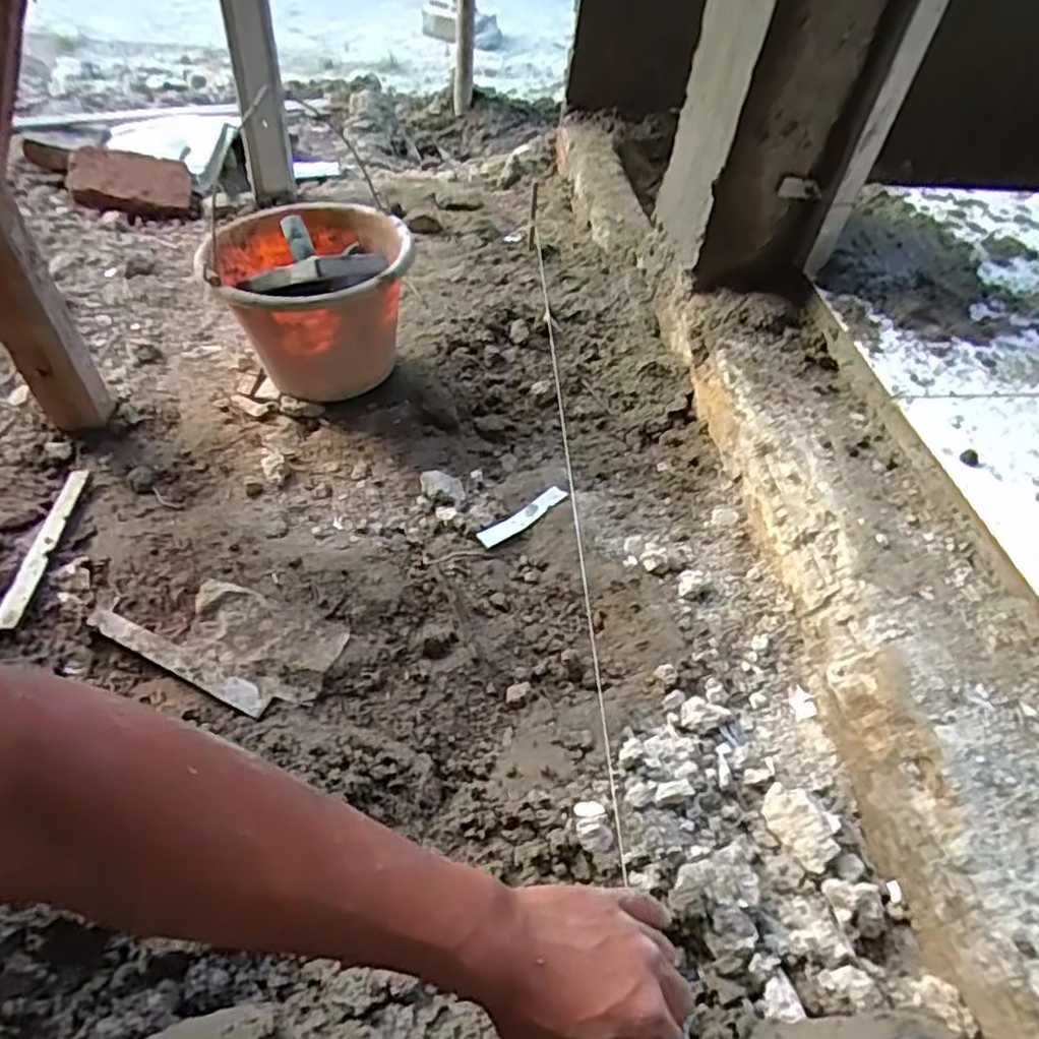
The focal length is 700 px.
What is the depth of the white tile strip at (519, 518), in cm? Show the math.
Opposite edges: (481, 544), (566, 491)
Real size: about 11.0 cm
Size in the image = sqrt((566 - 481)^2 + (544 - 491)^2) = 100 px
Distance from the camera = focal length * real size / size in the image = 700 * 11.0 / 100 = 77.0 cm
